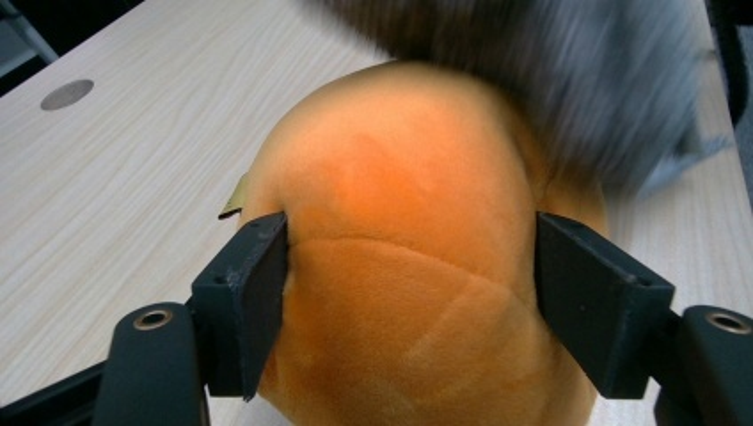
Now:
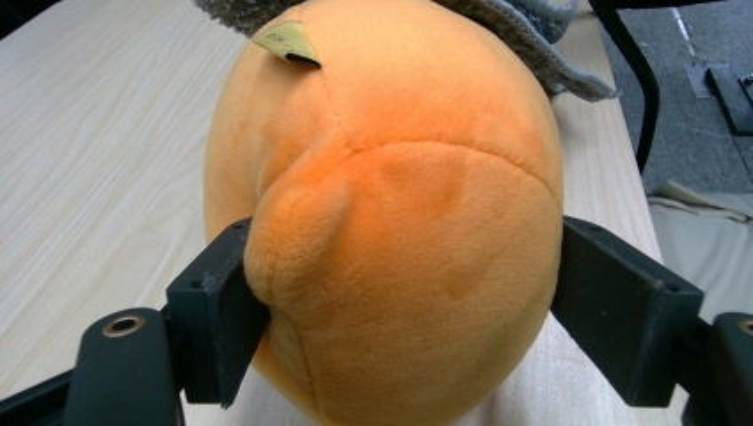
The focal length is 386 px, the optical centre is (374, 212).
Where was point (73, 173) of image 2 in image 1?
[177, 150]
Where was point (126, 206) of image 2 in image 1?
[224, 187]
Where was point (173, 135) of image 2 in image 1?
[267, 124]
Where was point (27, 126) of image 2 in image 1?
[138, 102]
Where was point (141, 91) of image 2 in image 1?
[238, 78]
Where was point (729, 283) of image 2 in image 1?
out of view
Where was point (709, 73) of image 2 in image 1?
out of view
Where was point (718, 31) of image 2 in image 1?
out of view
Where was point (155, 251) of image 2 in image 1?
hidden
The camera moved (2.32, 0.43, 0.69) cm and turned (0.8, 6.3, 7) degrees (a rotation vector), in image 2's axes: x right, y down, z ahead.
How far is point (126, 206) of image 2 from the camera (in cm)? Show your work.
Same point in image 1: (224, 187)
Lens distortion: small
Corrected for the turn = (224, 187) rotated by (-0.8, -6.3, -7) degrees = (171, 213)
Parallax in x = 171 - 126 = 45 px
Pixels from centre = 171 - 374 = -203 px
Depth = (focal length * move right - pixels from centre * move ahead) / parallax = (386 * 2.32 - (-203) * 0.69) / 45 = (895.52 - (-140.07)) / 45 = 1035.59 / 45 = 23.0 cm
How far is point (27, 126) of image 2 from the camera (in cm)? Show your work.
Same point in image 1: (138, 102)
Lens distortion: small
Corrected for the turn = (138, 102) rotated by (-0.8, -6.3, -7) degrees = (64, 134)
Parallax in x = 64 - 27 = 37 px
Pixels from centre = 64 - 374 = -310 px
Depth = (focal length * move right - pixels from centre * move ahead) / parallax = (386 * 2.32 - (-310) * 0.69) / 37 = (895.52 - (-213.9)) / 37 = 1109.42 / 37 = 30.0 cm
